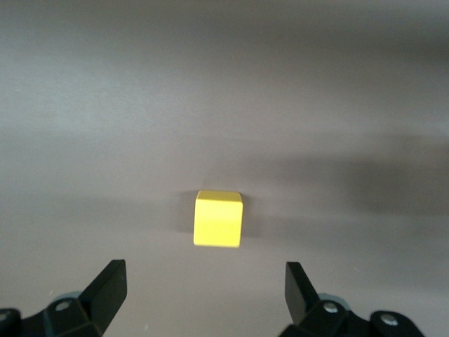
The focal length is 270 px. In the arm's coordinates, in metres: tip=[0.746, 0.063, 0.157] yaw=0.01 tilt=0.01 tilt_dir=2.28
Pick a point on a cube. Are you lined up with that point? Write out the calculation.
Cube: at (218, 218)
Where the gripper would land: (215, 215)
Gap right in the image ~ 0.003 m
Gap up in the image ~ -0.004 m
Image right, in the arm's axes = (cos(yaw), sin(yaw)) = (cos(0.01), sin(0.01)) = (1.000, 0.010)
Image up, in the arm's axes = (-sin(yaw), cos(yaw)) = (-0.010, 1.000)
Move = gap right * image right + gap up * image up = 0.003 * (1.000, 0.010) + (-0.004) * (-0.010, 1.000) = (0.003, -0.004) m
Goal = tip + move = (0.746, 0.063) + (0.003, -0.004) = (0.749, 0.059) m
Length of the move = sqrt(0.003**2 + (-0.004)**2) = 0.005 m
Lined up (within 0.02 m)? 0.005 < 0.02, so yes
